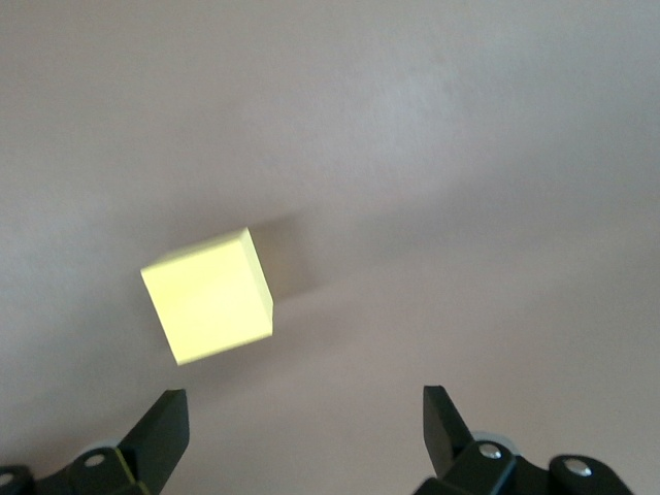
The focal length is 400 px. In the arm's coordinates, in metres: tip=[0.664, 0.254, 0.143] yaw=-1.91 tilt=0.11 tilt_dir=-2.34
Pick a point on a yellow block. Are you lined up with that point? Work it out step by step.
Yellow block: at (209, 293)
Going straight down, the gripper lands at: (297, 297)
Gap right in the image ~ -0.053 m
Gap up in the image ~ 0.023 m
Image right, in the arm's axes = (cos(yaw), sin(yaw)) = (cos(-1.91), sin(-1.91)) = (-0.333, -0.943)
Image up, in the arm's axes = (-sin(yaw), cos(yaw)) = (0.943, -0.333)
Move = gap right * image right + gap up * image up = -0.053 * (-0.333, -0.943) + 0.023 * (0.943, -0.333) = (0.039, 0.042) m
Target = tip + move = (0.664, 0.254) + (0.039, 0.042) = (0.703, 0.296) m
Length of the move = sqrt(0.039**2 + 0.042**2) = 0.057 m
Lined up (within 0.02 m)? 0.057 >= 0.02, so no
